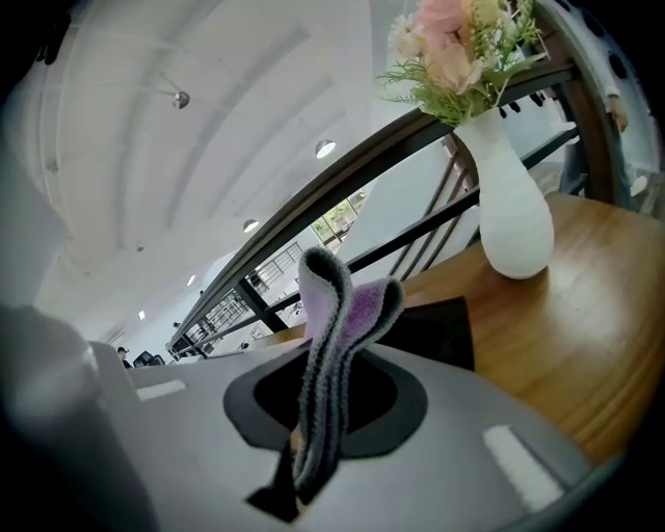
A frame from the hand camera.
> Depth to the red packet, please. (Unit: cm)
Red packet not found
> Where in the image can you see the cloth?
330,344
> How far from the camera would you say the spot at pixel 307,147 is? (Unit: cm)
433.9
